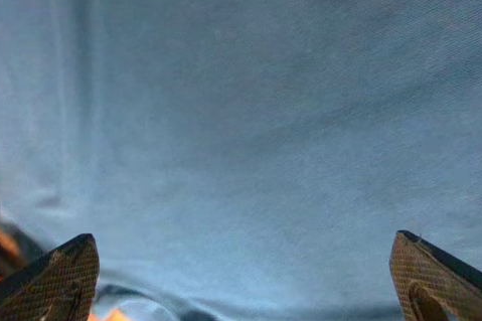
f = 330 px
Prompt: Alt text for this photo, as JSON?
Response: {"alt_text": "Blue fabric filling the view, with gripper fingertips at the lower left and lower right corners"}

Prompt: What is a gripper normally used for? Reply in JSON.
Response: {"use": "grasping and holding objects"}

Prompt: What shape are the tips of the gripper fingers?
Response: The fingertips are rounded at their ends.

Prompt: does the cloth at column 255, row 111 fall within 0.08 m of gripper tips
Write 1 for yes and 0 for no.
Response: 0

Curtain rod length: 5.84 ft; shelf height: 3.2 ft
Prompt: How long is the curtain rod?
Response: The curtain rod is 5.84 ft long.

